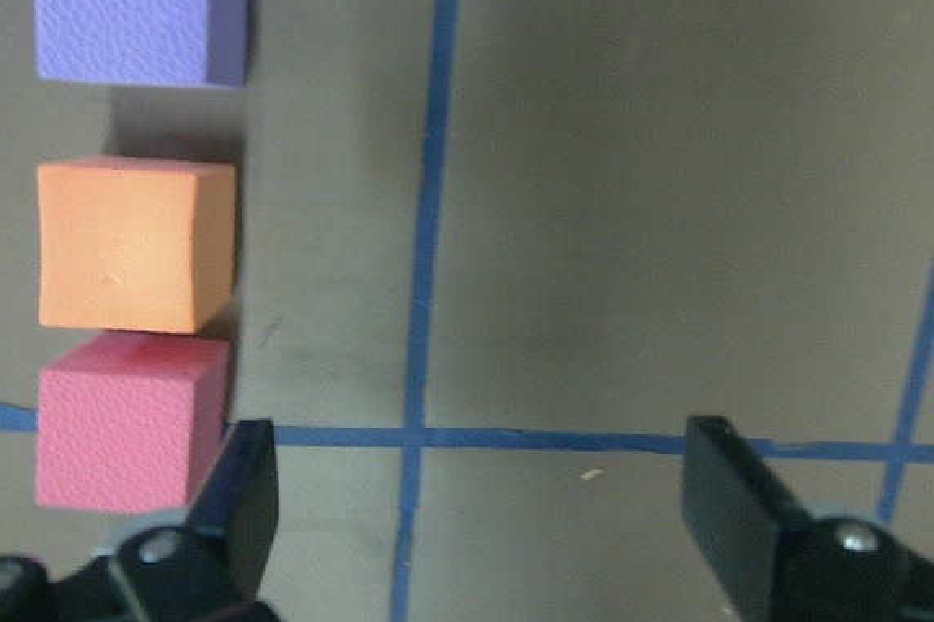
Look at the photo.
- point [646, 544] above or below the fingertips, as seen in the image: below
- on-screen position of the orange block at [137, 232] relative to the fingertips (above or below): above
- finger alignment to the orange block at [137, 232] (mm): left by 120, up by 21
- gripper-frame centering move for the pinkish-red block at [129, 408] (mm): left by 130, down by 50
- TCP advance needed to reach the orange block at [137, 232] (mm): 127
